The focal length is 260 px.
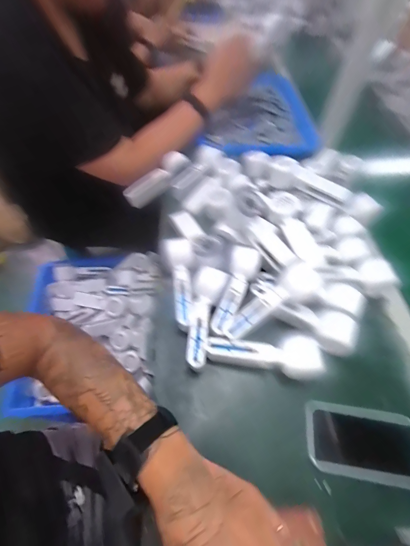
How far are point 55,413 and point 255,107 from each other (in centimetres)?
95.5

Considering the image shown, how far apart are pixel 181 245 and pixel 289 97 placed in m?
0.749

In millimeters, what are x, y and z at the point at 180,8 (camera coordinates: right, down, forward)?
(-83, -891, 880)

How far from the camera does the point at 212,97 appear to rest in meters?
0.716

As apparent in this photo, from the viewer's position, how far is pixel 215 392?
0.389m

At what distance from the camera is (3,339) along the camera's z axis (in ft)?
0.898

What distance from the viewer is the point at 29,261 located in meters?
1.228

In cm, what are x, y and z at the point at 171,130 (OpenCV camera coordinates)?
(-8.1, -35.0, 64.5)

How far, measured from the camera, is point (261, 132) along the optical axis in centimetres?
75.9

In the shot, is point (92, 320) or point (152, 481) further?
point (92, 320)

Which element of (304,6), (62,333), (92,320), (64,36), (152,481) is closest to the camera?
(152,481)

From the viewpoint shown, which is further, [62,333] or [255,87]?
[255,87]

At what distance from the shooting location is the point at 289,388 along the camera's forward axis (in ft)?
1.255

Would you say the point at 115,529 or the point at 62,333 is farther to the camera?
the point at 115,529

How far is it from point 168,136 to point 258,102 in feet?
0.938

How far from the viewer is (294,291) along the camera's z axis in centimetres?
40.5

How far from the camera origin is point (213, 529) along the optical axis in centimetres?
21.6

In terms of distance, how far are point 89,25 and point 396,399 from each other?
3.271 feet

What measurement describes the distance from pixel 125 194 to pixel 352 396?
578 mm

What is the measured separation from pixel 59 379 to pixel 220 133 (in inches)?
27.14

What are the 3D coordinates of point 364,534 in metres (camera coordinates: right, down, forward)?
(0.198, 0.325, 0.326)

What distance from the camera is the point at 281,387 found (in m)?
0.384

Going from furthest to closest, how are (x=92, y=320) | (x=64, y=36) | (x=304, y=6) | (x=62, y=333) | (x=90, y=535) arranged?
(x=304, y=6)
(x=92, y=320)
(x=64, y=36)
(x=90, y=535)
(x=62, y=333)
